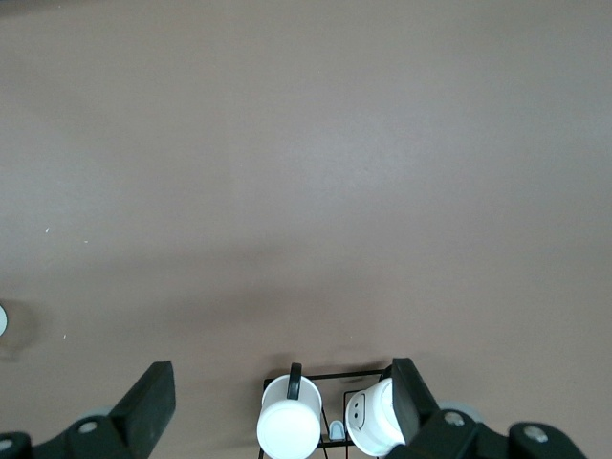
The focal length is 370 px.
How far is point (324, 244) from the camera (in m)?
0.616
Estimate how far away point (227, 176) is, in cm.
60.3
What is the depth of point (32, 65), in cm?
58.1
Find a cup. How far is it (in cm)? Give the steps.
Location: (290, 416)
Edges: (261, 409), (320, 413)
Span in pixels = √((320 - 261)² + (413 - 409)²) = 59 px
Physical span ≈ 8.0 cm
Distance = focal length · physical span / span in pixels = 370 · 8.0 / 59 = 50.2 cm
